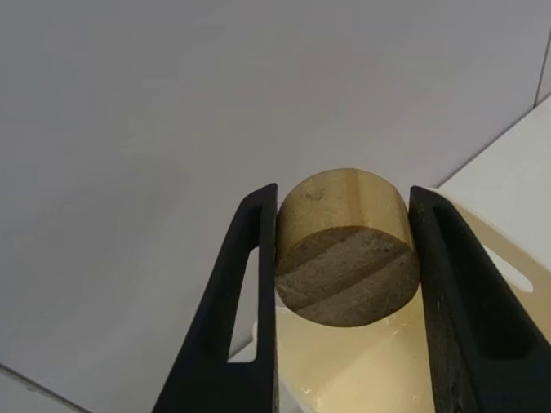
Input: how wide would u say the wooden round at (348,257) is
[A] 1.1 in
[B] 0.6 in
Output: [A]
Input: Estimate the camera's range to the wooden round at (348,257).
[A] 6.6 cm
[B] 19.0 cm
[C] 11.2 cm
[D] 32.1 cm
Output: [C]
